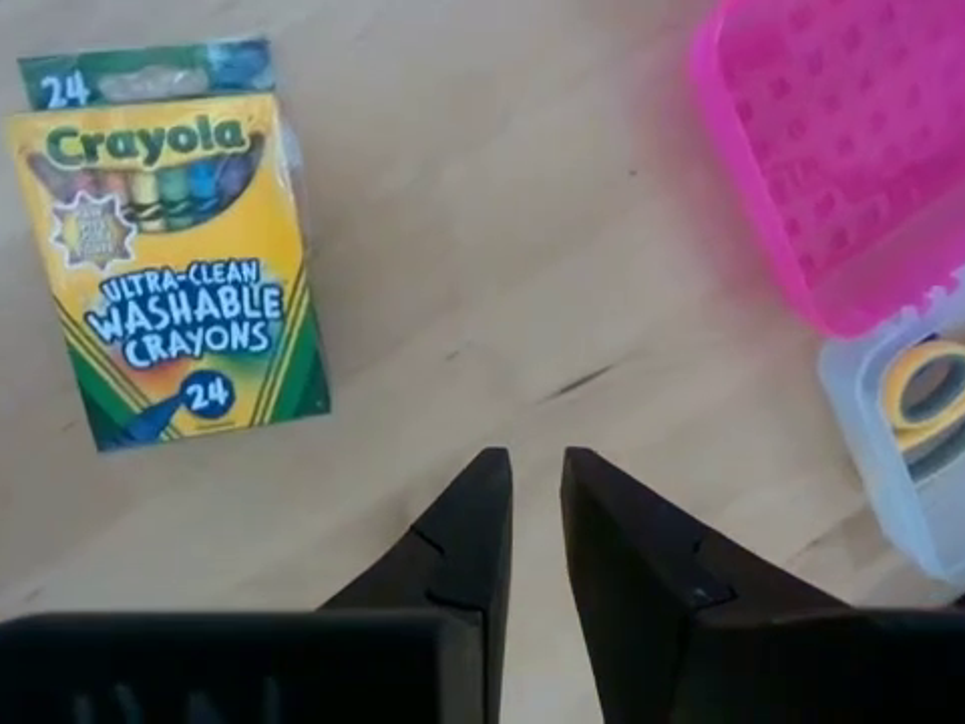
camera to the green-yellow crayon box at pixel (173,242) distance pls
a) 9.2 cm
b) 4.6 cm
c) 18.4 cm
c

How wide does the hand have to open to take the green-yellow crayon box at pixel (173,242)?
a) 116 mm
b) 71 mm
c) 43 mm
b

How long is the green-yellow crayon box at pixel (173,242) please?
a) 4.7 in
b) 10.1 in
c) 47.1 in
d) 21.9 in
a

